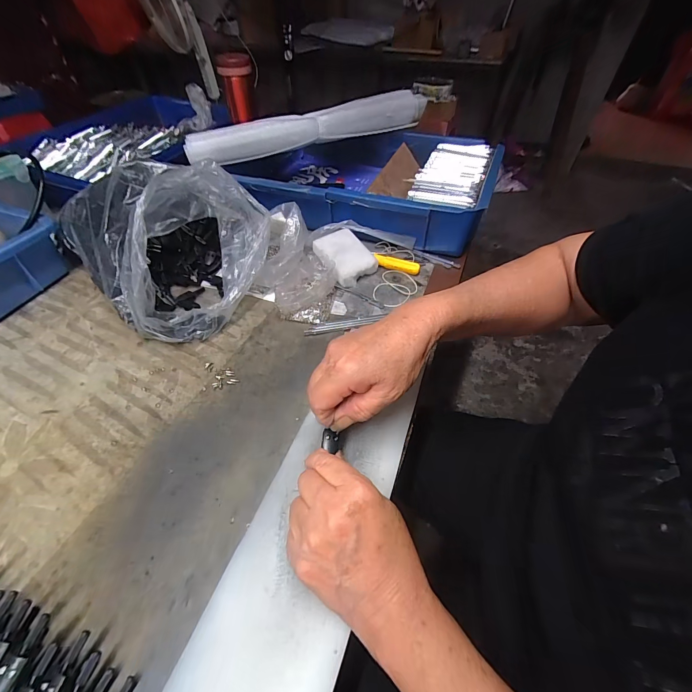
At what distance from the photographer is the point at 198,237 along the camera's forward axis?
1.526 ft

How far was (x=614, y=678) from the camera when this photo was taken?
0.548 feet

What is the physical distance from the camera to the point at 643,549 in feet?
0.573

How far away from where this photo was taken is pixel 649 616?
0.514ft

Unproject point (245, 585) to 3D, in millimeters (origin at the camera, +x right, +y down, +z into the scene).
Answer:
(-70, 165, 227)

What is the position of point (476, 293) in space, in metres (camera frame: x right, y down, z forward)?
(0.110, -0.044, 0.278)

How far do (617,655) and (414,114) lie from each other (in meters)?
0.718

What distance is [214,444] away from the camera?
0.999 ft

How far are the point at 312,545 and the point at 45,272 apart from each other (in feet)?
1.611

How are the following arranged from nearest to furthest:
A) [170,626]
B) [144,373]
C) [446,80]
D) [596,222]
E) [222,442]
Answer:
[170,626] → [222,442] → [144,373] → [446,80] → [596,222]

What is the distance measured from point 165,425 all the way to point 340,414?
0.594ft

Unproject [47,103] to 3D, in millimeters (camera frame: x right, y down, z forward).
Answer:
(-1233, -1000, 1361)

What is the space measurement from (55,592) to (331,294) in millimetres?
364

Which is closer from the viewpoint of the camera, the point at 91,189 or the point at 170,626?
the point at 170,626

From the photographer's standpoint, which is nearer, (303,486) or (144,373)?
(303,486)

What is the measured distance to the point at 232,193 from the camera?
39.9 centimetres

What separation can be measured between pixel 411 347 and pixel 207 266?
0.344m

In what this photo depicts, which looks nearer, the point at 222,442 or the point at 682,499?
the point at 682,499

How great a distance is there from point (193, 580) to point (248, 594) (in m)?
0.044

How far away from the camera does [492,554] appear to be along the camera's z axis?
27.9 cm

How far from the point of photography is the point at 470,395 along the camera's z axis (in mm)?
1054

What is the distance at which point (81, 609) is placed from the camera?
22.7 centimetres

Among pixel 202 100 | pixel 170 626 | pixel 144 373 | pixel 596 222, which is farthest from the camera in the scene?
pixel 596 222
